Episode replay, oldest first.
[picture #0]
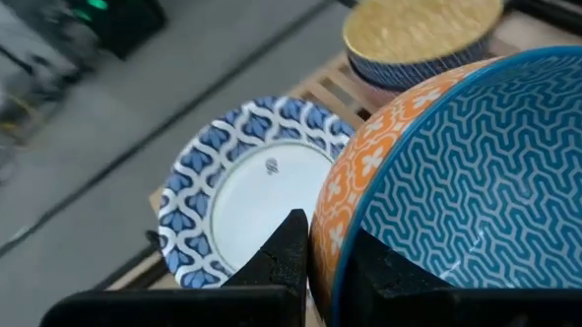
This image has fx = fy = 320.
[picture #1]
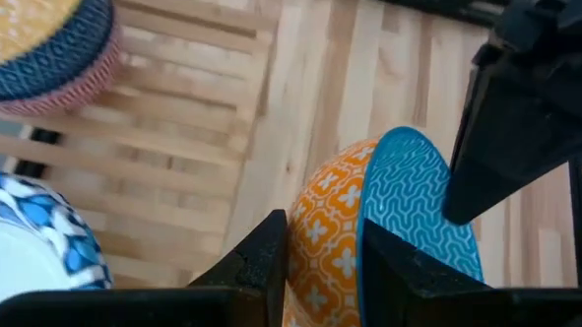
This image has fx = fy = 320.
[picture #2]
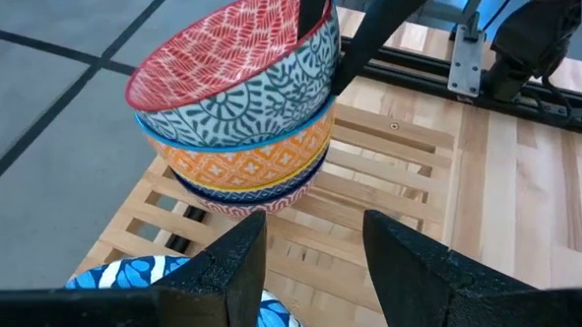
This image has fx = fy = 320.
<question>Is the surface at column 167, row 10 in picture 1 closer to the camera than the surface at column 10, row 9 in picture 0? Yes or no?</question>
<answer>Yes.</answer>
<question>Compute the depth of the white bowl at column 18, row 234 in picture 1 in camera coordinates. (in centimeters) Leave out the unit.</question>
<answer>19.6</answer>
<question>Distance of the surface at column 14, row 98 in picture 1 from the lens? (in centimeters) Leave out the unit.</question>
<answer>19.0</answer>
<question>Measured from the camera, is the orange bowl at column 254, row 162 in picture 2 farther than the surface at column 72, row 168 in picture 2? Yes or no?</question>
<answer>No.</answer>
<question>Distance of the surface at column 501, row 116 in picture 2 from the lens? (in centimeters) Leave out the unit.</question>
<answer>54.6</answer>
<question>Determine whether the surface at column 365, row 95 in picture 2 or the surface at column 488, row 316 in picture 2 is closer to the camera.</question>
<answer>surface at column 488, row 316 in picture 2</answer>
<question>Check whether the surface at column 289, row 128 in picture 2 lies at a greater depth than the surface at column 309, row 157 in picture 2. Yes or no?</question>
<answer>No.</answer>
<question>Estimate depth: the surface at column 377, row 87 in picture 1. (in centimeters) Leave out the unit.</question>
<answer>50.3</answer>
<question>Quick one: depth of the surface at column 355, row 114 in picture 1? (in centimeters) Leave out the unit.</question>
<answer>48.3</answer>
